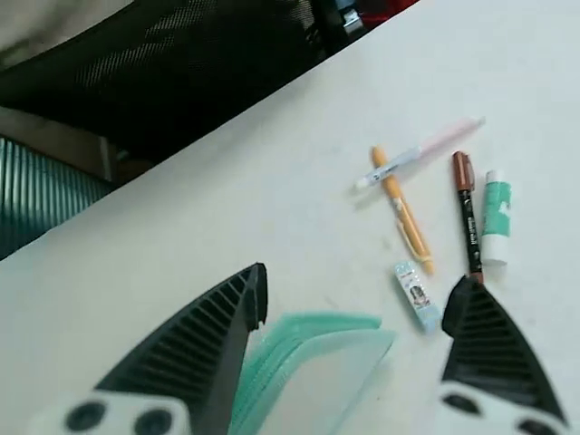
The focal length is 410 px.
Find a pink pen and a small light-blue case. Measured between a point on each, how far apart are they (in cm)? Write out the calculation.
Pink pen: pixel (426, 149), depth ≈ 39.6 cm
Small light-blue case: pixel (416, 292), depth ≈ 35.0 cm
Gap across the image ≈ 13.1 cm
Depth gap = 39.6 − 35.0 = 4.6 cm
Total distance = √(gap across the image² + depth gap²) = √(13.1² + 4.6²) = 13.9 cm
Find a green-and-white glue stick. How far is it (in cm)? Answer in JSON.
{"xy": [497, 217], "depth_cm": 34.1}
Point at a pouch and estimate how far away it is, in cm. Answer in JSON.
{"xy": [308, 362], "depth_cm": 36.7}
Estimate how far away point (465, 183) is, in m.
0.36
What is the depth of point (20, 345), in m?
0.51
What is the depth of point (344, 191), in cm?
41.9
